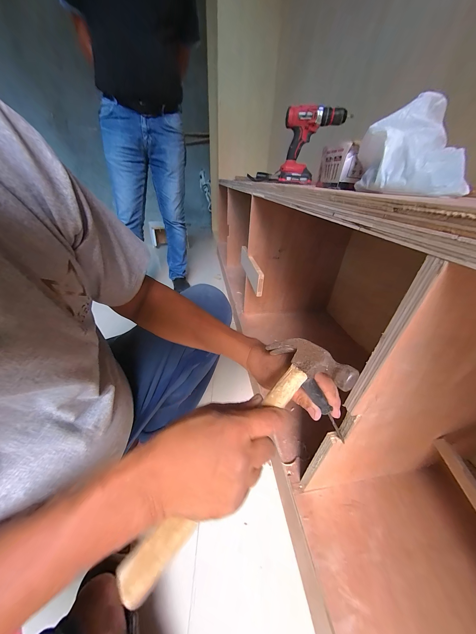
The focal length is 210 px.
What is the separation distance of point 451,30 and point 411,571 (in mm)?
1153

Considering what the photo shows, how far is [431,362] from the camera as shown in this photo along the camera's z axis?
239mm

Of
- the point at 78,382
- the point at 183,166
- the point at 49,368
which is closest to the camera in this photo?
the point at 49,368

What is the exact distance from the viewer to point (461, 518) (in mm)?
397

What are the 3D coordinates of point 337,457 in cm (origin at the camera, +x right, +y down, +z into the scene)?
(17.8, 25.0, 36.5)

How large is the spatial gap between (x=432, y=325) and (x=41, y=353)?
1.186 feet

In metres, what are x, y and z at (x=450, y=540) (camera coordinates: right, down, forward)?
(0.393, 0.415, 0.380)

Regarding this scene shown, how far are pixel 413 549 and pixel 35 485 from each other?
609 mm

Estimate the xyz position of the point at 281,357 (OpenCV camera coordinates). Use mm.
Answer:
(63, 59, 299)

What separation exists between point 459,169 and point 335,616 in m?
0.661

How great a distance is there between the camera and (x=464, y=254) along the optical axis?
152 millimetres

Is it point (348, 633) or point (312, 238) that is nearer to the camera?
point (348, 633)

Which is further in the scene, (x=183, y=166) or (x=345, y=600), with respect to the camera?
(x=183, y=166)

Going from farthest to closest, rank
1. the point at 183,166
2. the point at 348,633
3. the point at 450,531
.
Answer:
the point at 183,166 > the point at 450,531 > the point at 348,633

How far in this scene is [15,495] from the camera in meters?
0.197

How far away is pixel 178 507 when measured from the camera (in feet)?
0.584

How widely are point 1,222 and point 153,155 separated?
3.590 feet

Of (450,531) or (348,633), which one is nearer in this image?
(348,633)

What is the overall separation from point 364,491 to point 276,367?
1.319 feet

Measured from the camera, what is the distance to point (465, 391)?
0.303 meters

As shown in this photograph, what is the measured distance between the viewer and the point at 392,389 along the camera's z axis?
263 mm

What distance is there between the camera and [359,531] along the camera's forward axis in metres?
0.396

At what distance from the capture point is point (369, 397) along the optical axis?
263 mm
